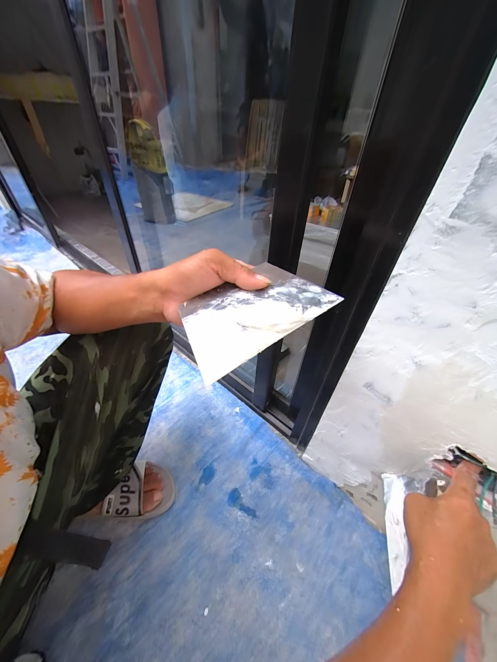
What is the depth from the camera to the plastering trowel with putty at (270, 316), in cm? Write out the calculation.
Edge pixels: (203, 383), (340, 296)
Actual size across the line of sight: about 15.6 cm
Size in pixels = sqrt((340 - 203)^2 + (383 - 296)^2) = 162 px
Focal length: about 240 px
Depth = focal length * actual size / size in pixels = 240 * 15.6 / 162 = 23.1 cm
